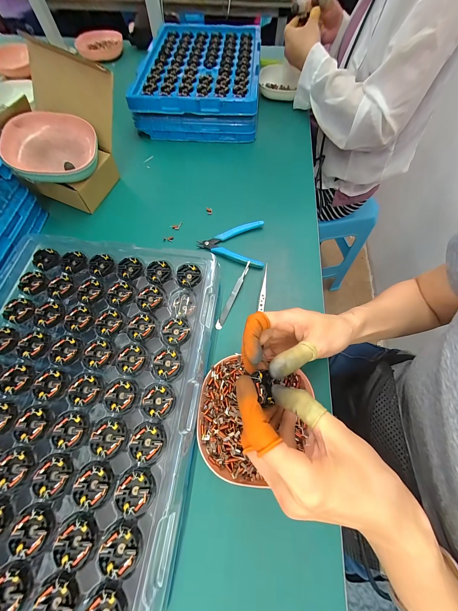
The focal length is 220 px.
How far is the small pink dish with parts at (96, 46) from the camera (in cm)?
71.7
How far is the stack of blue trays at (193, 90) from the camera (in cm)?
55.6
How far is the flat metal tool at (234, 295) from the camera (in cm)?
34.1
